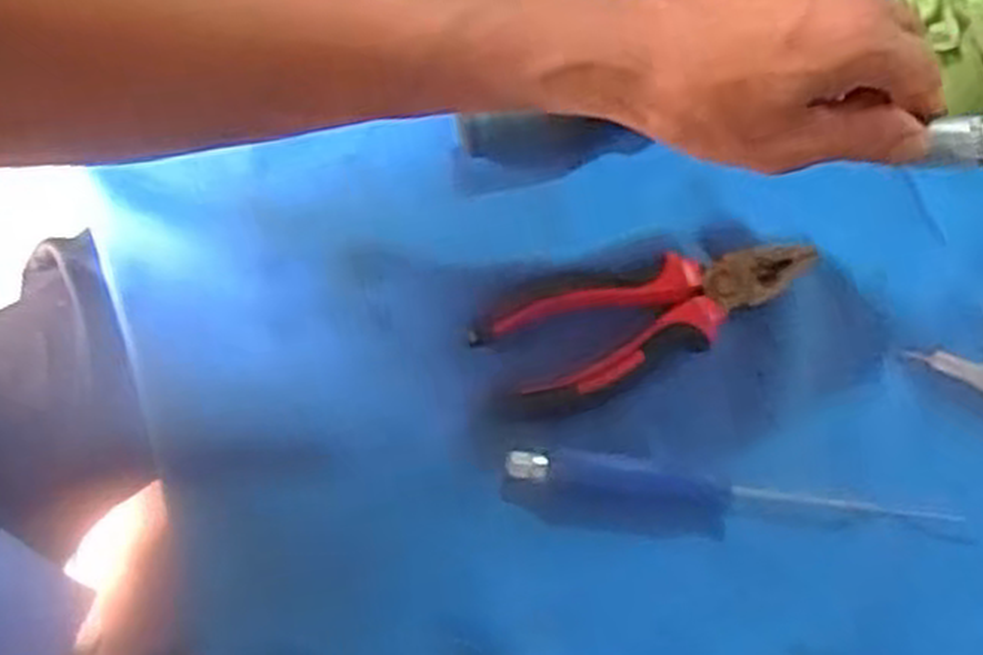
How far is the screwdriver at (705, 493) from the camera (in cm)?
43.9
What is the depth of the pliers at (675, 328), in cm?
47.5
